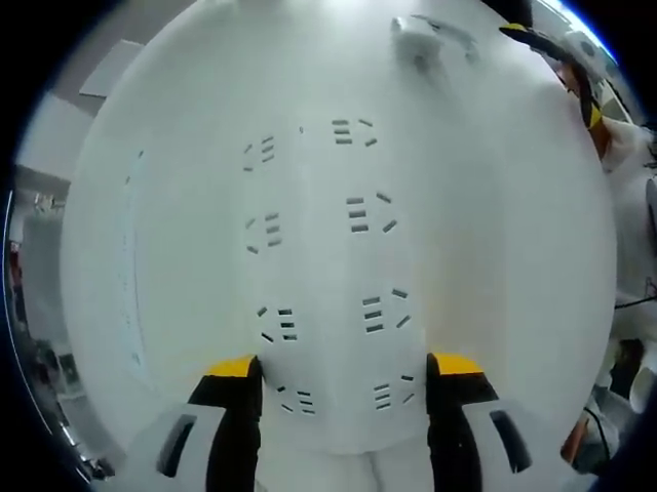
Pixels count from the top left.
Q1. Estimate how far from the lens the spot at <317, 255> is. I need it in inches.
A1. 3.4

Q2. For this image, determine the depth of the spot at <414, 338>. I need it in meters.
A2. 0.088

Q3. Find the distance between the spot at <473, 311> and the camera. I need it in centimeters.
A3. 11.9

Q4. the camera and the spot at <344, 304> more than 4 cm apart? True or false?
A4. True

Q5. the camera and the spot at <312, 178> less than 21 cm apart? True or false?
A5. True

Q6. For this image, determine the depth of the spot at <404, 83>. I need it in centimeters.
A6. 12.6

